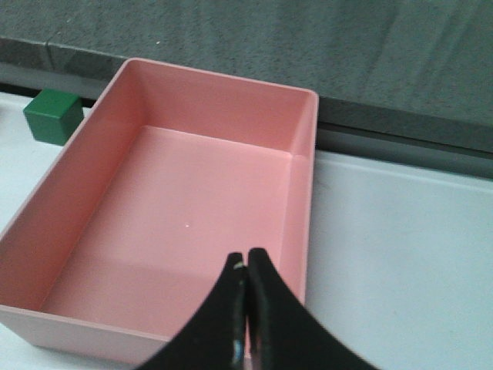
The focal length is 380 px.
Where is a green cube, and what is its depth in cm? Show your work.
Pixel: (54, 115)
Opposite edges: (47, 141), (57, 91)
Size in pixels = √((57 − 47)² + (141 − 91)²) = 51 px
Actual size ≈ 6.6 cm
Distance from the camera = focal length × actual size / size in pixels = 380 × 6.6 / 51 = 49.2 cm
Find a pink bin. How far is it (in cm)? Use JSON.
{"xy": [186, 169], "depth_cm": 48.5}
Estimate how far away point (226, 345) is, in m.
0.07
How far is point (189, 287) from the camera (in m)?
0.38
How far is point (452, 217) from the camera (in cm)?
48.7
